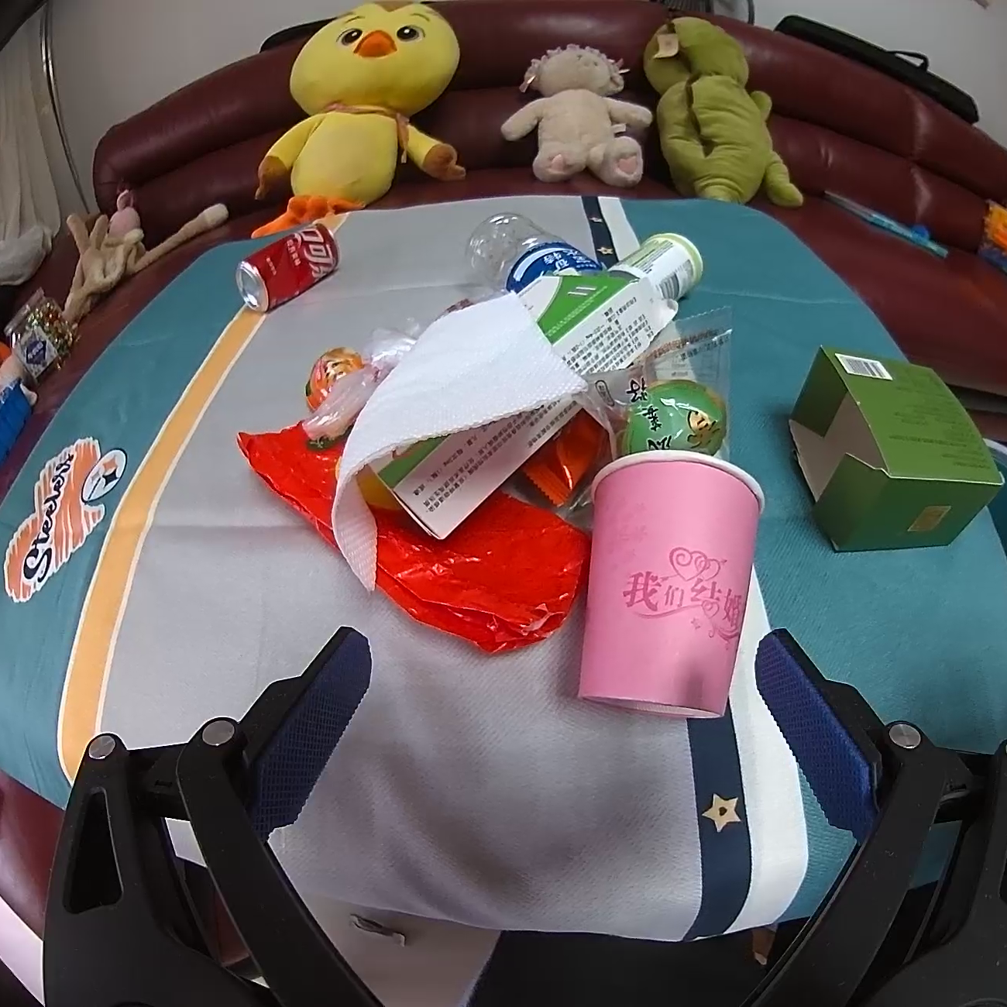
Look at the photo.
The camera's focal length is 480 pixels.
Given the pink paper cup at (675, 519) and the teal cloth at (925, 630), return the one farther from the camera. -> The teal cloth.
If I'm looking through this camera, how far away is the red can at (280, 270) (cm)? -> 33.8 centimetres.
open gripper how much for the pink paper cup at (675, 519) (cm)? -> 5.7 centimetres.
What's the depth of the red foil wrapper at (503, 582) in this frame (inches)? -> 7.3 inches.
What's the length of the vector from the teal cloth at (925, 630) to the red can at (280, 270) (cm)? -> 54.7 centimetres.
